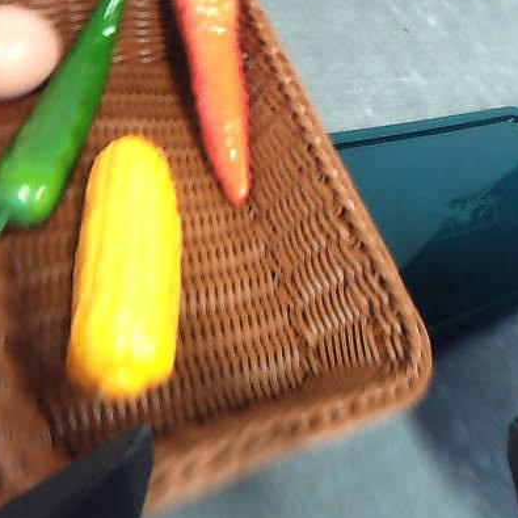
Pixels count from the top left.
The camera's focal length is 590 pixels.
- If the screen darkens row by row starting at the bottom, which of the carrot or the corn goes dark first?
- The corn
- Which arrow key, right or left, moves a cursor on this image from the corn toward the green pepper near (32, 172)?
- Left
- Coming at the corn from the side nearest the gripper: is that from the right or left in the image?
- Right
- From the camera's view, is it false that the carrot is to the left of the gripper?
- No
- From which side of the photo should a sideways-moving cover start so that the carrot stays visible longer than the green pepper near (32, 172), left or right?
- Left
